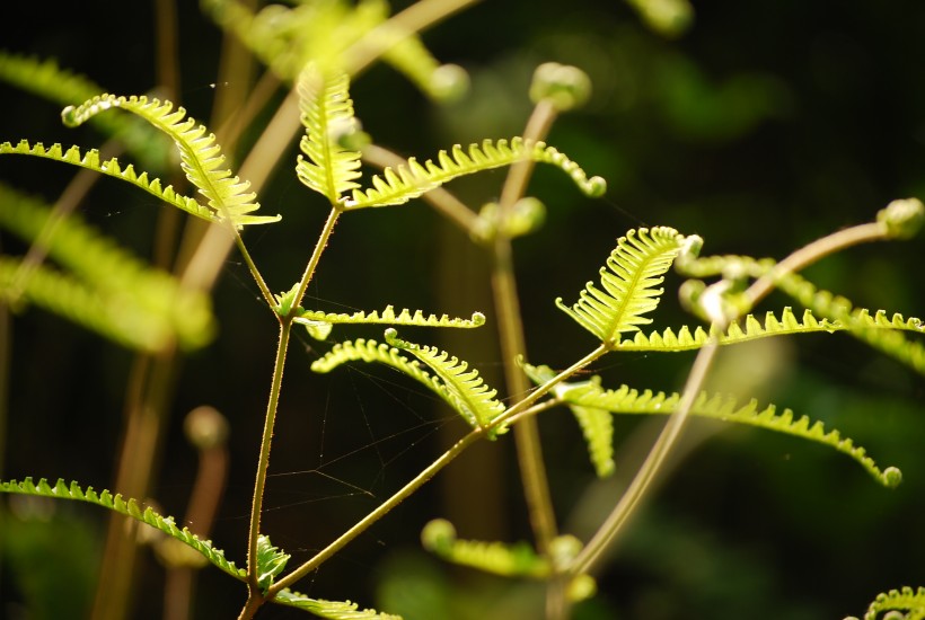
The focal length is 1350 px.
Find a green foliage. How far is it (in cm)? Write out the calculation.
Pixel: (464, 165)
Edges: (344, 203), (601, 178)
Span in the image = √((601 − 344)² + (203 − 178)²) = 258 px
True span ≈ 6.8 cm
Distance = focal length × true span ÷ span in the image = 1350 × 6.8 ÷ 258 = 35.6 cm
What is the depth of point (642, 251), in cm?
34.8
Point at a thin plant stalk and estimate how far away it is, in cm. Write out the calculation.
Pixel: (698, 381)
Edges: (570, 570), (878, 222)
Span in the image = √((878 − 570)² + (570 − 222)²) = 465 px
True span ≈ 14.6 cm
Distance = focal length × true span ÷ span in the image = 1350 × 14.6 ÷ 465 = 42.4 cm
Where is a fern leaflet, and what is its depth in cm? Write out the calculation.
Pixel: (723, 414)
Edges: (540, 366), (899, 471)
Span in the image = √((899 − 540)² + (471 − 366)²) = 374 px
True span ≈ 10.6 cm
Distance = focal length × true span ÷ span in the image = 1350 × 10.6 ÷ 374 = 38.3 cm
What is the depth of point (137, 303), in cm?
57.6
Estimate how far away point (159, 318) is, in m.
0.574
